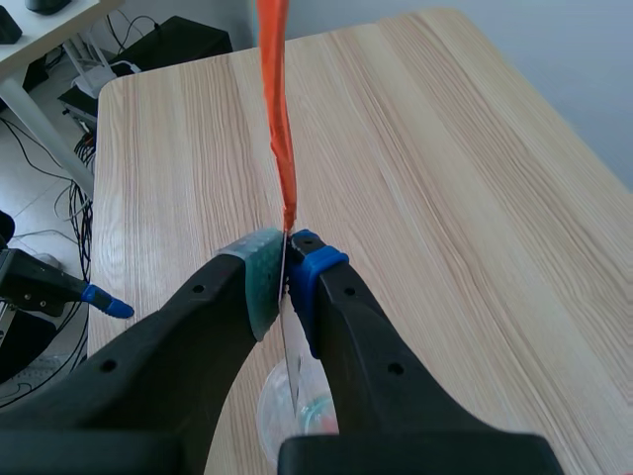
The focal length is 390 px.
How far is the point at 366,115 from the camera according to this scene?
52.0cm

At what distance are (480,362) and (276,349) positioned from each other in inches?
7.28

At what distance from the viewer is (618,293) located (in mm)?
366

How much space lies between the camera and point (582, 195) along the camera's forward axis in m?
0.428

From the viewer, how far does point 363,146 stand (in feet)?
1.609

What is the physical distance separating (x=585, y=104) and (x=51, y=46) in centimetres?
104.1

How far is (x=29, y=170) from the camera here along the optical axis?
153.3 cm

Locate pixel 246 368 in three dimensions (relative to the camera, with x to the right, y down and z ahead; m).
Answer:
(-0.070, 0.122, 0.355)

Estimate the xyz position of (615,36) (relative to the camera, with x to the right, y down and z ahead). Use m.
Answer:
(0.498, -0.339, 0.649)

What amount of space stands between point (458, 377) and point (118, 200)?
42.6cm

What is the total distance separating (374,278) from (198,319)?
0.326 metres

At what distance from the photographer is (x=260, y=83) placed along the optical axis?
0.570m

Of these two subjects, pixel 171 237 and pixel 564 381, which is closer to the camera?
pixel 564 381

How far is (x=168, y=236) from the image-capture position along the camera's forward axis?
436 mm

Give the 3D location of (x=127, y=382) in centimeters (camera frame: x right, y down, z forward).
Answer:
(-3.1, 2.3, 6.0)

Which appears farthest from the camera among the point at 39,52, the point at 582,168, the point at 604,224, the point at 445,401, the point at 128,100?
the point at 39,52

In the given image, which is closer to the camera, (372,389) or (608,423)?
(372,389)

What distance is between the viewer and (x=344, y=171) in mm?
471

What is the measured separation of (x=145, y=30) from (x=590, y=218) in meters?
1.526

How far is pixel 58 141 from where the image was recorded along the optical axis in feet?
2.628

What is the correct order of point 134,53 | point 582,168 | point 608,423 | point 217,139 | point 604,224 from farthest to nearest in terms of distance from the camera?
point 134,53
point 217,139
point 582,168
point 604,224
point 608,423

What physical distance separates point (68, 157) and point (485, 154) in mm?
834

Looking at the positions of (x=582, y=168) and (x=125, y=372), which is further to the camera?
(x=582, y=168)
